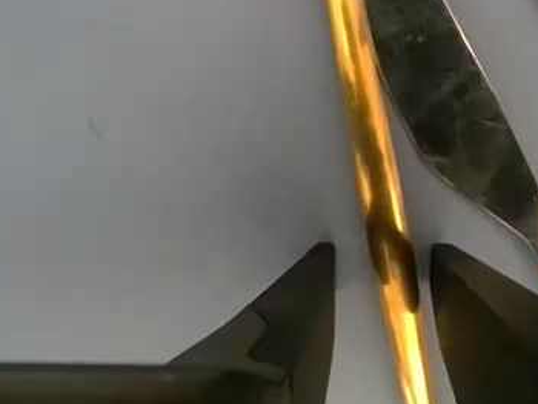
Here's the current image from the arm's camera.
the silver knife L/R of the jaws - right
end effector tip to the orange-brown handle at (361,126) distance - 3.2cm
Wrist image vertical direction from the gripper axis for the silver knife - up
